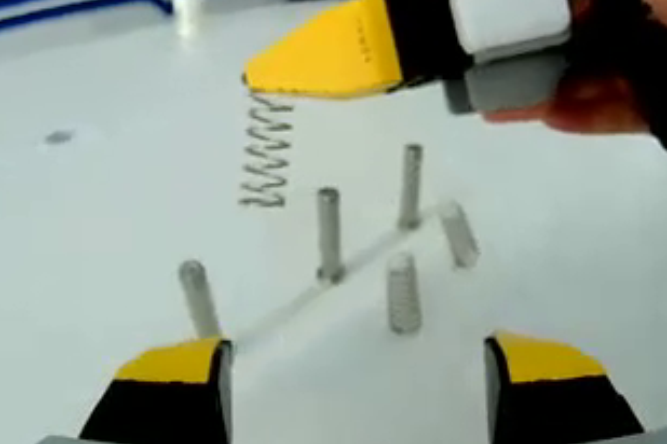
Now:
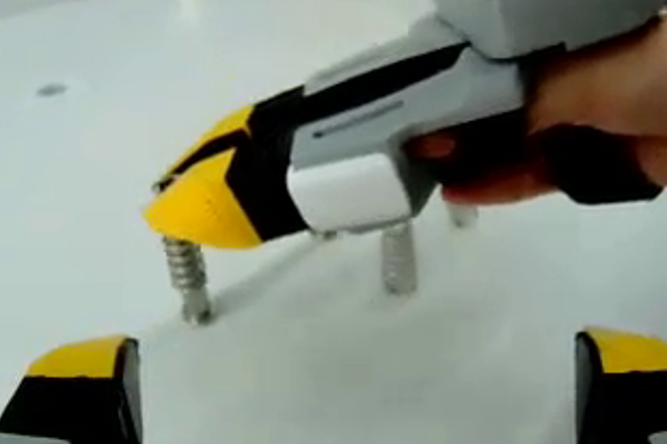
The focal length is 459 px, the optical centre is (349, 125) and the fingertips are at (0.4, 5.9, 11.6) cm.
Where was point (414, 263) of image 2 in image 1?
[418, 304]
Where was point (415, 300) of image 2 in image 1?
[420, 336]
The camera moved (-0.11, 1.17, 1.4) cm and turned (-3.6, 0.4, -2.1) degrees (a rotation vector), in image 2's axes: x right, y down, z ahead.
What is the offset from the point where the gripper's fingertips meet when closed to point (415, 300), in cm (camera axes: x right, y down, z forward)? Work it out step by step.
Same point in image 1: (420, 336)
Lens distortion: too large to triangulate
Estimated depth ≈ 20.6 cm
Right of the camera ≈ 3.1 cm
Down from the camera ≈ 8.4 cm
Offset = (right, down, depth) − fingertips = (3.1, 8.4, 20.6) − (0.4, 5.9, 11.6) = (2.7, 2.5, 9.0) cm
Between the fingers? no
